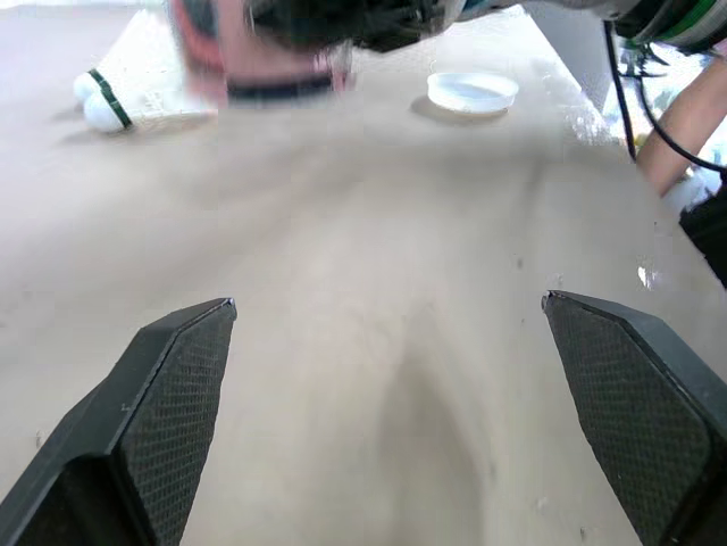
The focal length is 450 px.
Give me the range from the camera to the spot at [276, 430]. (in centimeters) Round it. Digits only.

12

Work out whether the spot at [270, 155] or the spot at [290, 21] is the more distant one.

spot at [270, 155]

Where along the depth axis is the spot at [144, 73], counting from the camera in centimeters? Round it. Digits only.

31

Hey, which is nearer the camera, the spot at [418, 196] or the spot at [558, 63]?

spot at [418, 196]

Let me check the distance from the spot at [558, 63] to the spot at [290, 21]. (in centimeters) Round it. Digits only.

35

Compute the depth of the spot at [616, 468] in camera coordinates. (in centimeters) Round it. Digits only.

7

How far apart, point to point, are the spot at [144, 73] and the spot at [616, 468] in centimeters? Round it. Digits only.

36

